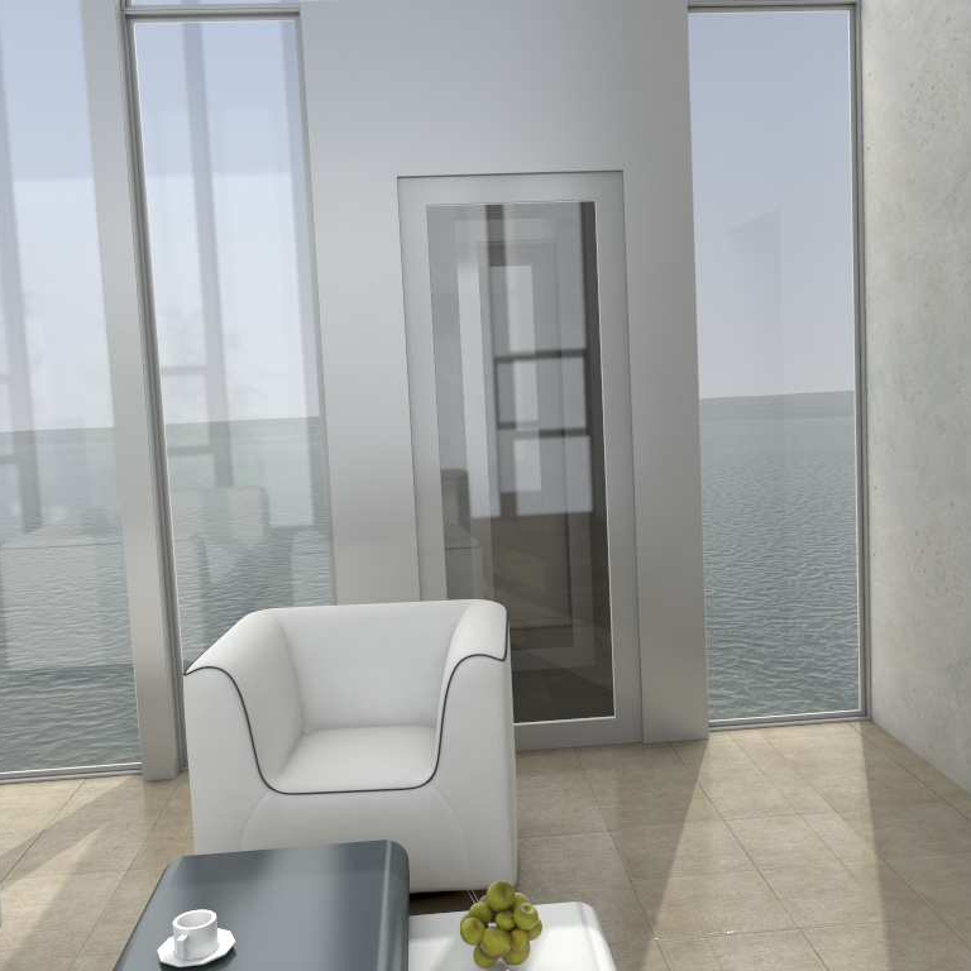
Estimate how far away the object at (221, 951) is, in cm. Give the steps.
Opposite edges: (158, 956), (235, 942)
Real size ~ 14.1 cm
Size in the image = sqrt((235 - 158)**2 + (956 - 942)**2) = 78 px
Focal length ~ 1120 px
Depth = focal length * real size / size in the image = 1120 * 14.1 / 78 = 202.5 cm
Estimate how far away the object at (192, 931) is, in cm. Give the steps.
Opposite edges: (195, 909), (195, 960)
Real size ~ 9.0 cm
Size in the image = 960 - 909 = 51 px
Depth = focal length * real size / size in the image = 1120 * 9.0 / 51 = 197.6 cm
